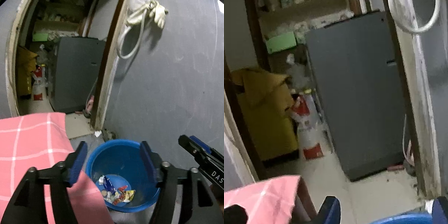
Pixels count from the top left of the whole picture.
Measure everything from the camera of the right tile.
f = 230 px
The camera sees the spot at <326, 0> at a depth of 1.89 m.
From the lens, the grey fridge at <358, 91> is about 1.14 m away.
The distance from the camera to the spot at <297, 114> is 1.70 m.
Measured from the camera, the spot at <262, 38> is 1.84 m away.
